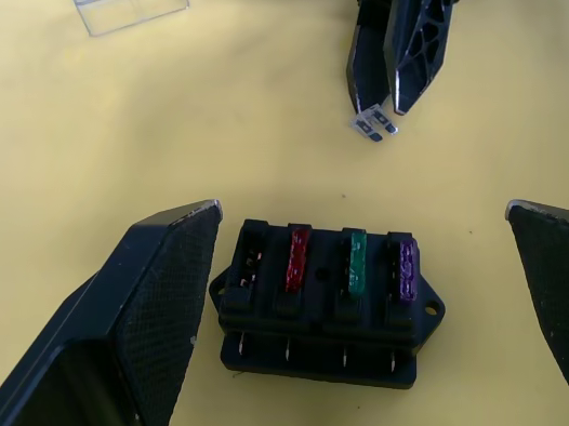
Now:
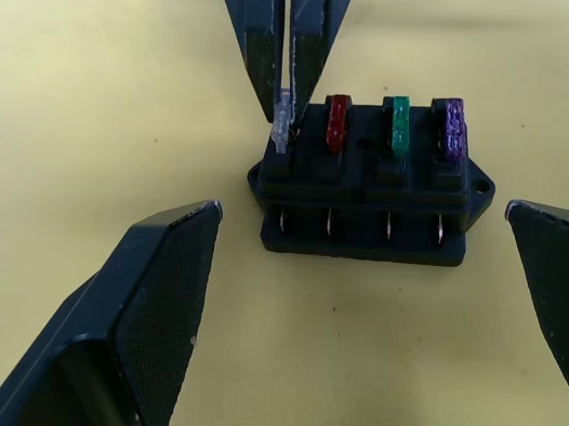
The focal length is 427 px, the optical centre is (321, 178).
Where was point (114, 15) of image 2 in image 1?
[83, 121]
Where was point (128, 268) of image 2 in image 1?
on the gripper
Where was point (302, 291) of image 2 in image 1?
[263, 414]
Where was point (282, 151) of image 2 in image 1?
[241, 282]
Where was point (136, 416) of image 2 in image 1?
on the gripper
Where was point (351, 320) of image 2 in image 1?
out of view
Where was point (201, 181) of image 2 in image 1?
hidden
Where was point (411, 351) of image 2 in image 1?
out of view
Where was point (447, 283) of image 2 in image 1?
[403, 399]
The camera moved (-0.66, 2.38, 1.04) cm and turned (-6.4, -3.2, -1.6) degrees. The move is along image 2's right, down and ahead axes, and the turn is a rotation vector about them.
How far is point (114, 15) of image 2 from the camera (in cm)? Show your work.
Same point in image 1: (83, 121)
Lens distortion: small
Corrected for the turn = (83, 121) rotated by (6.4, 3.2, 1.6) degrees = (111, 68)
Disparity in y = 68 - 15 = 53 px
Pixels from centre = 68 - 178 = -110 px
Depth = (focal length · move down - pixels from centre · move ahead) / disparity = (427 · 2.38 - (-110) · 1.04) / 53 = (1016.26 - (-114.4)) / 53 = 1130.66 / 53 = 21.3 cm
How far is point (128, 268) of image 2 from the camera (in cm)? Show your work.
Same point in image 1: it moves with the camera, so can't triangulate
Depth ≈ 6.5 cm
